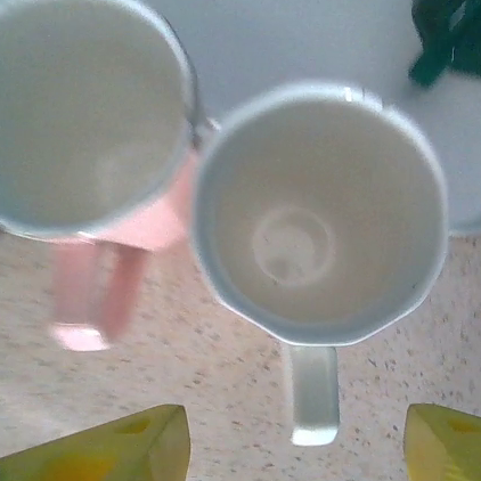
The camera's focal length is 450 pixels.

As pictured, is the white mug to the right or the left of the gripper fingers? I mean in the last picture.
right
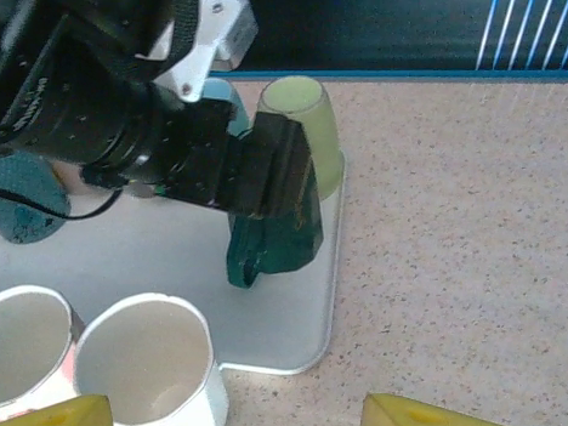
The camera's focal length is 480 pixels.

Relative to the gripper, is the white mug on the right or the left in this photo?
left
